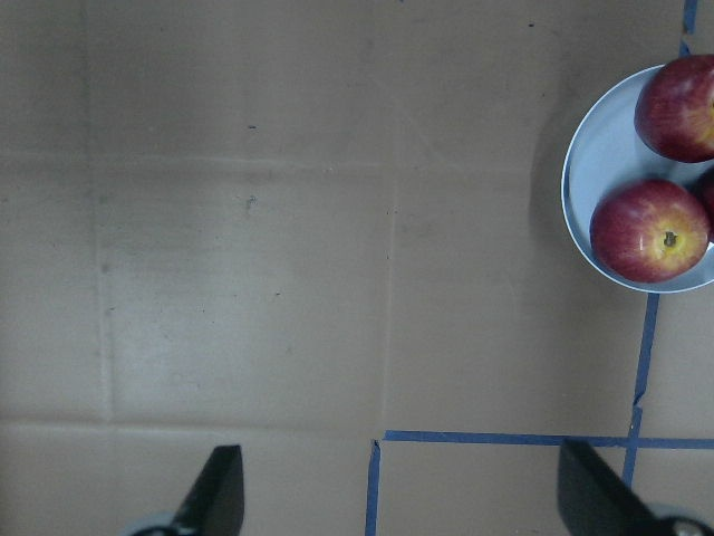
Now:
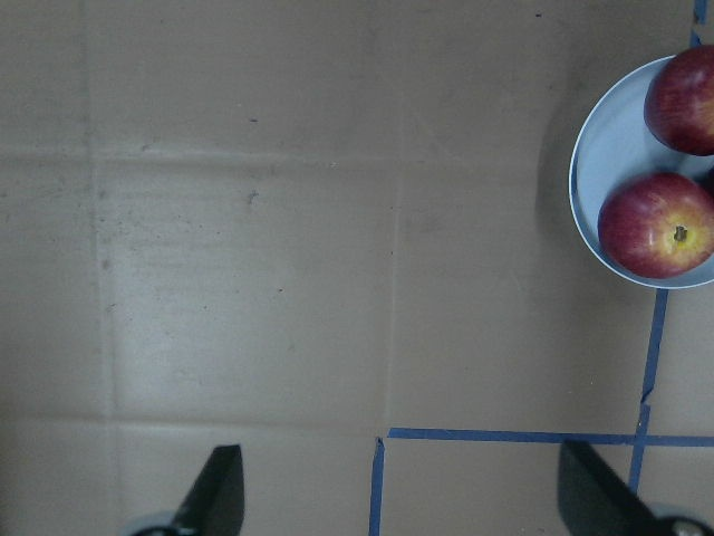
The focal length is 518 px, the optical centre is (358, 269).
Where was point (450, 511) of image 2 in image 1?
[445, 513]
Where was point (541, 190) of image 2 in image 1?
[534, 196]
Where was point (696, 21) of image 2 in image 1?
[685, 31]
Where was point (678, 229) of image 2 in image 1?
[668, 234]
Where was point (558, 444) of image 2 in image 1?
[555, 446]
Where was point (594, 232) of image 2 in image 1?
[586, 238]
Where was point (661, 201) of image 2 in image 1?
[651, 207]
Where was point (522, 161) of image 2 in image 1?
[516, 167]
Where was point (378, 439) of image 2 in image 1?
[374, 441]
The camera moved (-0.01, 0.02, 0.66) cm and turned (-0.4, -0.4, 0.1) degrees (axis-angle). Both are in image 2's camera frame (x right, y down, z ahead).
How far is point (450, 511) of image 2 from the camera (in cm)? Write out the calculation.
Same point in image 1: (445, 513)
Lens distortion: small
Corrected for the turn = (445, 513) rotated by (0.4, 0.4, -0.1) degrees = (449, 509)
Shift in y = 509 - 511 = -2 px, too small to triangulate
Depth by eye ≈ 48.8 cm
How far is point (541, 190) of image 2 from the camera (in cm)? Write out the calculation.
Same point in image 1: (534, 196)
Lens distortion: small
Corrected for the turn = (534, 196) rotated by (0.4, 0.4, -0.1) degrees = (538, 192)
Shift in x = 538 - 541 = -3 px, too small to triangulate
Depth by eye ≈ 43.4 cm
